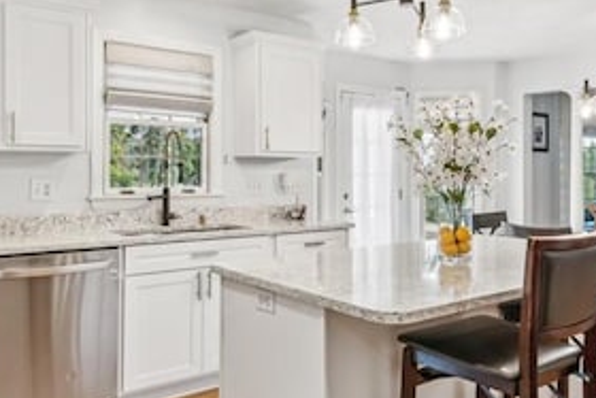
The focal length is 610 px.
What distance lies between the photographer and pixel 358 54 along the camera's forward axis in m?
5.60

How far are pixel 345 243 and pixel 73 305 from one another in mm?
1849

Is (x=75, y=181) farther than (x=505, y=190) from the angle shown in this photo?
No

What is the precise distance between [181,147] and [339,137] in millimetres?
1856

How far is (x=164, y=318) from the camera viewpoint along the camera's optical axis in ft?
10.9

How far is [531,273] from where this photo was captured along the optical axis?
1458 millimetres

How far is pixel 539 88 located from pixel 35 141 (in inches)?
181

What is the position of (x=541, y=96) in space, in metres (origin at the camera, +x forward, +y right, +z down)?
(6.70, 2.77, -1.16)

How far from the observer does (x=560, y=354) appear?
1635mm

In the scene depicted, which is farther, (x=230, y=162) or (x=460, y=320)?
(x=230, y=162)

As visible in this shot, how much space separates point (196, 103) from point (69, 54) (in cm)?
96

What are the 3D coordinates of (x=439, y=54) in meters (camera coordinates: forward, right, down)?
(5.68, 1.36, -1.39)

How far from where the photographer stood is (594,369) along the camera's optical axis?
5.48ft

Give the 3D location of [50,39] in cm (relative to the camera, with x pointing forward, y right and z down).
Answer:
(327, -132, -86)

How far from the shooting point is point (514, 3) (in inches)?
159

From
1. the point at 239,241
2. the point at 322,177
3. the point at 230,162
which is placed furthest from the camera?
the point at 322,177

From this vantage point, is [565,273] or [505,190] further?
[505,190]

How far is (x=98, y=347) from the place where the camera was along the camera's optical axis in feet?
10.2

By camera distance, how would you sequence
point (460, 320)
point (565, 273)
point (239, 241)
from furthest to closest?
point (239, 241) → point (460, 320) → point (565, 273)

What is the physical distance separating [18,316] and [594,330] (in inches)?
96.8

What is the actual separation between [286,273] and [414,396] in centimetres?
54

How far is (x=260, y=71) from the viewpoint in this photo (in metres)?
4.08

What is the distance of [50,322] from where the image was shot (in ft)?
9.77
